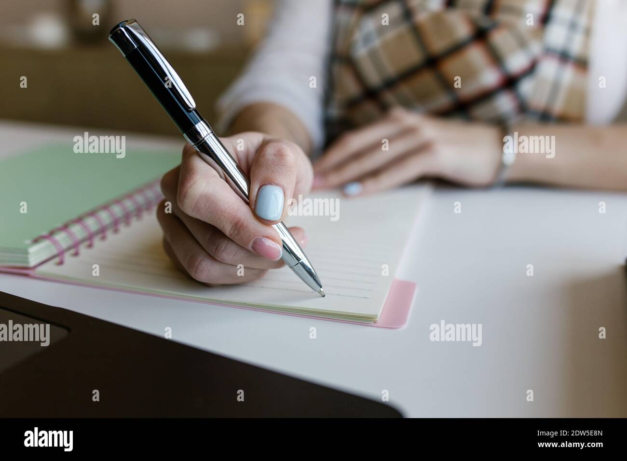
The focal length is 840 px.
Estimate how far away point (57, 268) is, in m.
0.376
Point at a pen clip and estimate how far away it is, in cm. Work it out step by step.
Location: (154, 55)
Endpoints: (118, 24), (195, 108)
Span in pixels = sqrt((195 - 118)^2 + (108 - 24)^2) = 114 px
Physical span: about 4.3 cm
Depth = focal length * physical span / span in pixels = 840 * 4.3 / 114 = 31.7 cm
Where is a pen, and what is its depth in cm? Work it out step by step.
Location: (197, 128)
Endpoints: (118, 25), (323, 294)
Span in pixels = sqrt((323 - 118)^2 + (294 - 25)^2) = 338 px
Physical span: about 13.5 cm
Depth = focal length * physical span / span in pixels = 840 * 13.5 / 338 = 33.6 cm
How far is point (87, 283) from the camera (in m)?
0.365
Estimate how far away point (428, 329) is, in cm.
33.9
